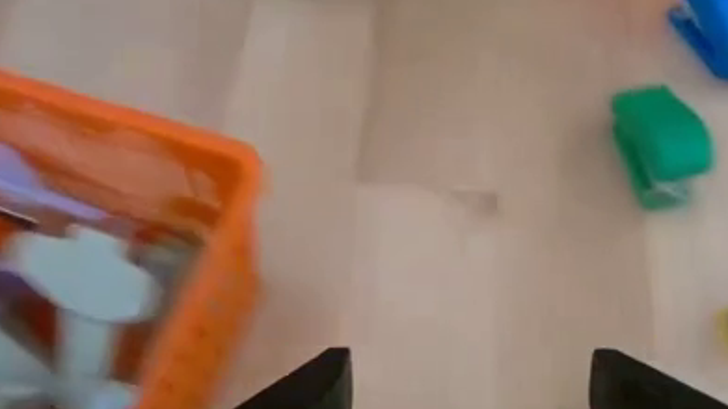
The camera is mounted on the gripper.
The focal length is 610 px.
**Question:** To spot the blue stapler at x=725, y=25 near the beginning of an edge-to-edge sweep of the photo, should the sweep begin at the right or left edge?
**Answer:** right

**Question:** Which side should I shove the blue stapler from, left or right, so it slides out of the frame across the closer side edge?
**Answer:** left

